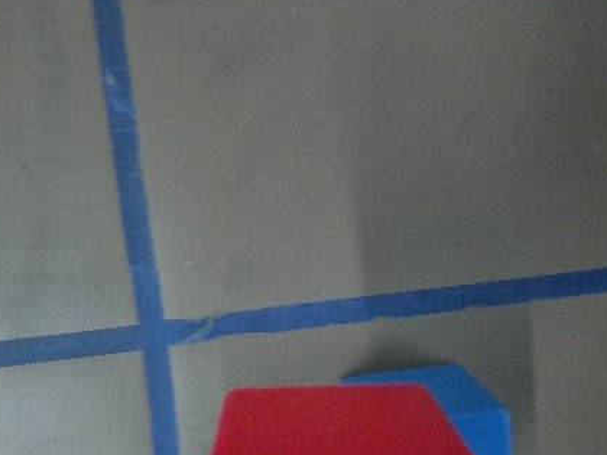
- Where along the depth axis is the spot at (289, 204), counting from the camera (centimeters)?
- The camera sees the spot at (289, 204) at a depth of 24.9 cm.
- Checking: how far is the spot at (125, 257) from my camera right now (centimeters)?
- The distance from the camera to the spot at (125, 257) comes out to 24.6 cm.
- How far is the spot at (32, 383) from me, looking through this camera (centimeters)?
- Along the camera's viewing axis, the spot at (32, 383) is 24.8 cm out.
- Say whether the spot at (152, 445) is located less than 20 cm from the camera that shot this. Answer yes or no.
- No
